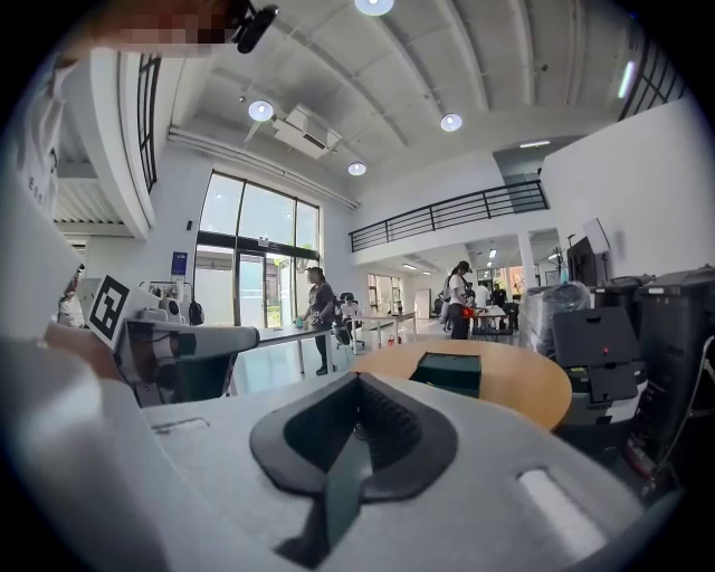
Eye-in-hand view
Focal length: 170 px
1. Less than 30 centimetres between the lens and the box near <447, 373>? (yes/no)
No
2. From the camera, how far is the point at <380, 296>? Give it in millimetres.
6892 millimetres
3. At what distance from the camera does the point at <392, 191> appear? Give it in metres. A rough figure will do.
5.09 metres
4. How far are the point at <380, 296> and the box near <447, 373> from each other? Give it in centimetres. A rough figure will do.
637 centimetres
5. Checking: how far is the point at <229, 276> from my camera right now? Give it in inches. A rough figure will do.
131 inches
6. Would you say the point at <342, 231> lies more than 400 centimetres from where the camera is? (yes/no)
Yes
